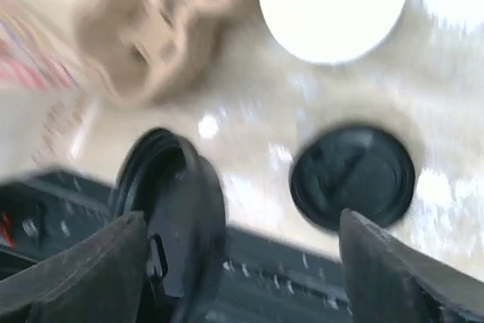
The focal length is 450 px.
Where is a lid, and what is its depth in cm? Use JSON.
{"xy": [355, 168], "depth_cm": 34.7}
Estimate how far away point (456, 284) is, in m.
0.084
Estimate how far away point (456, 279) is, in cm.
8.7
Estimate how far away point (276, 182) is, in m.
0.421
